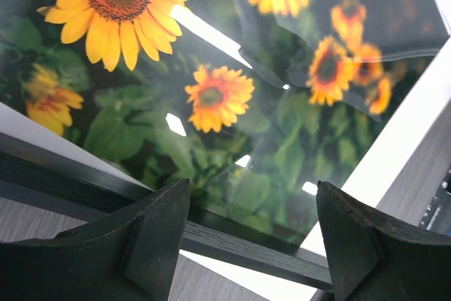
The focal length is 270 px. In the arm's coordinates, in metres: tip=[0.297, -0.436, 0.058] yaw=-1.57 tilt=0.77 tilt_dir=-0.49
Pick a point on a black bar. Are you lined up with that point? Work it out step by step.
Black bar: pixel (39, 179)
Where the gripper would land if it went straight down: (230, 169)
Gap right in the image ≈ -0.097 m
Gap up in the image ≈ 0.012 m (as if seen from straight overhead; perspective puts the point's pixel below the landing spot)
Image right, in the arm's axes = (cos(yaw), sin(yaw)) = (cos(-1.57), sin(-1.57)) = (0.001, -1.000)
Image up, in the arm's axes = (-sin(yaw), cos(yaw)) = (1.000, 0.001)
Move = gap right * image right + gap up * image up = -0.097 * (0.001, -1.000) + 0.012 * (1.000, 0.001) = (0.012, 0.097) m
Target = tip + move = (0.297, -0.436) + (0.012, 0.097) = (0.309, -0.339) m
Distance to move = sqrt(0.012^2 + 0.097^2) = 0.098 m
Lined up (within 0.02 m)? 0.098 >= 0.02, so no
